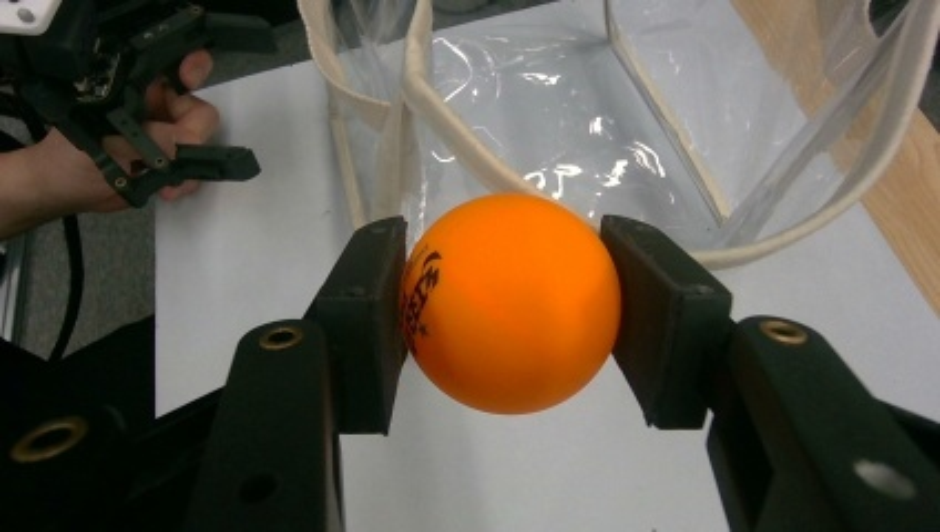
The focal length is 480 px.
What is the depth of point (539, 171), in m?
0.35
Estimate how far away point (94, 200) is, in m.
0.33
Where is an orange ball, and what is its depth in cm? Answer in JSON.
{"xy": [511, 287], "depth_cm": 8.4}
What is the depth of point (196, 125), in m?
0.33
